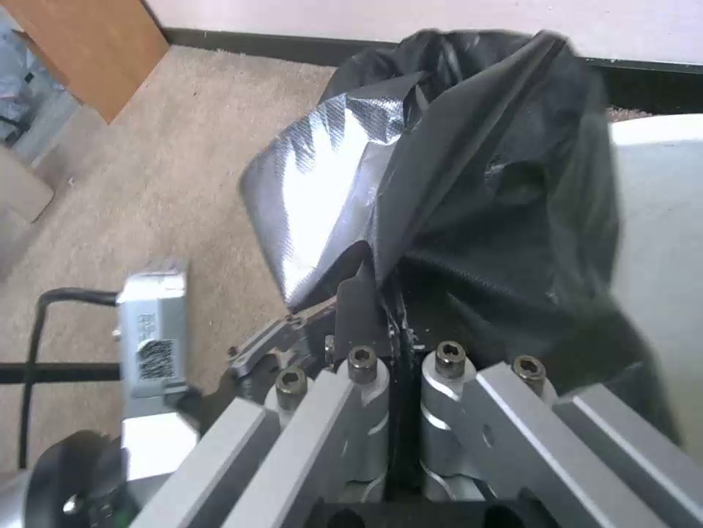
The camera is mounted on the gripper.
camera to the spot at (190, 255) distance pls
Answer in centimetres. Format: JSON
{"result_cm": 73.7}
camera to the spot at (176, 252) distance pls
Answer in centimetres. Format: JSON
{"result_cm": 75.9}
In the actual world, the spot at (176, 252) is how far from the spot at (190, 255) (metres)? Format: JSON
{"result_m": 0.045}
